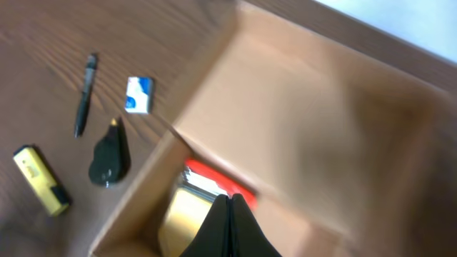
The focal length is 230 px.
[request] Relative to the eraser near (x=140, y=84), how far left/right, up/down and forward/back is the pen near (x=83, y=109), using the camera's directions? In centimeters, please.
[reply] 9.0 to the left, 3.7 down, 0.6 forward
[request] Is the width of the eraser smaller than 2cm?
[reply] no
